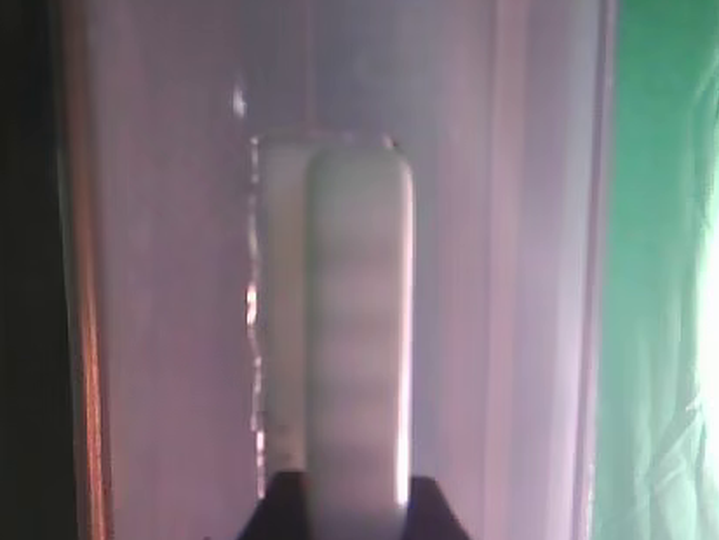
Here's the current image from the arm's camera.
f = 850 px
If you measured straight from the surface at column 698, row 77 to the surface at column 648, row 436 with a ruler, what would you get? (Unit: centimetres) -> about 22.0 cm
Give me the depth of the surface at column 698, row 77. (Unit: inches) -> about 19.5 in
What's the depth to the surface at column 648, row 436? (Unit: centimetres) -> about 54.0 cm
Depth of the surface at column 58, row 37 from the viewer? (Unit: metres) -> about 0.266 m
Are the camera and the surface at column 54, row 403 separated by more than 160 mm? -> yes
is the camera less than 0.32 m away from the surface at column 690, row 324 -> no
